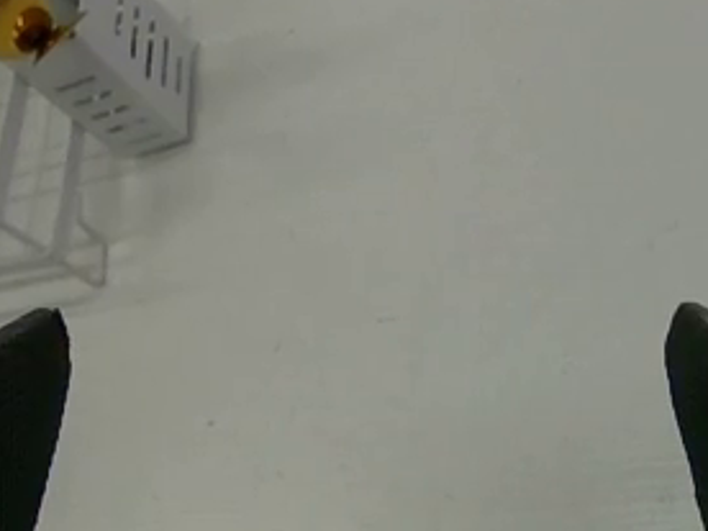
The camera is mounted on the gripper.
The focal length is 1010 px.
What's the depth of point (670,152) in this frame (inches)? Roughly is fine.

about 20 inches

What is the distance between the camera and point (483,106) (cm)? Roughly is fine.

about 56 centimetres

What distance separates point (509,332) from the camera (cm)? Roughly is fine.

about 50 centimetres

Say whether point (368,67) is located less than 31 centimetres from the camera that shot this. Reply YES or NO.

NO

